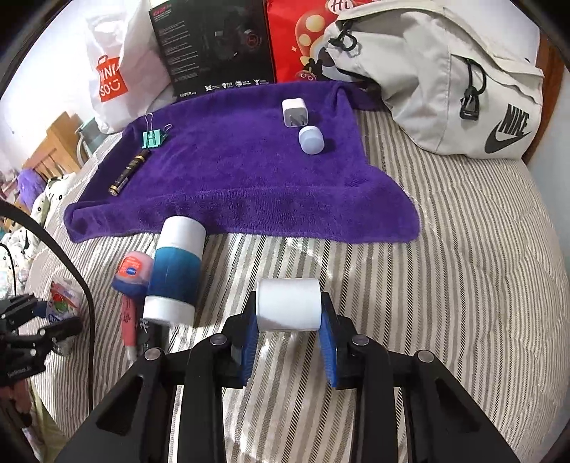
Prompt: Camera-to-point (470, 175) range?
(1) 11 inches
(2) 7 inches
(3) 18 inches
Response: (2) 7 inches

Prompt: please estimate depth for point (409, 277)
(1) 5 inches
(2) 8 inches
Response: (1) 5 inches

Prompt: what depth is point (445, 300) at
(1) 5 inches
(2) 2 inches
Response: (1) 5 inches

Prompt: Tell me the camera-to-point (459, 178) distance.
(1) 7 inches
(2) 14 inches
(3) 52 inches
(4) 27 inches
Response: (1) 7 inches

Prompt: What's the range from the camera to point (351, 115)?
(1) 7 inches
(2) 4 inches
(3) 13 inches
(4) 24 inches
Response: (1) 7 inches

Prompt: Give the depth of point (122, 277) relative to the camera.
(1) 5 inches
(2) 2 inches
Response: (1) 5 inches

